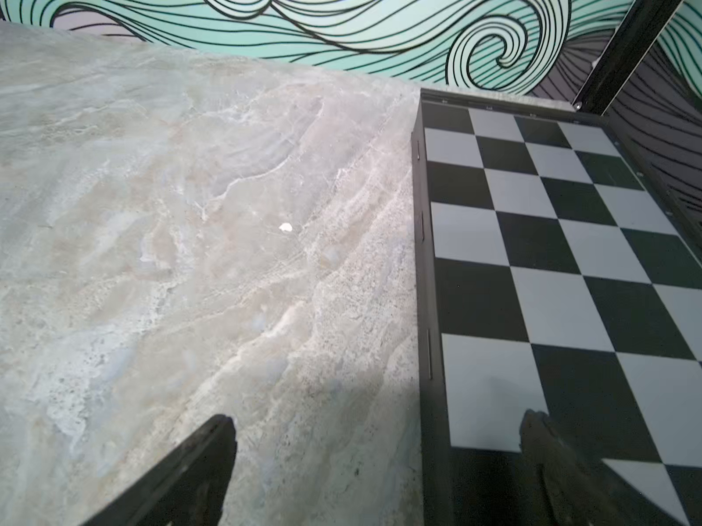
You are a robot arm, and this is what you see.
- camera range to the spot at 23,99: 26.0 cm
- distance from camera to the chequered board at 558,255: 15.1 cm
- closer one (the spot at 701,196, the spot at 454,25): The spot at 701,196
- the spot at 494,64 range from camera: 37.8 cm
- closest between the spot at 634,83 and the spot at 652,425: The spot at 652,425
- the spot at 228,346 depth value: 15.6 cm
- real distance the chequered board at 558,255 to the spot at 454,25: 34.1 cm
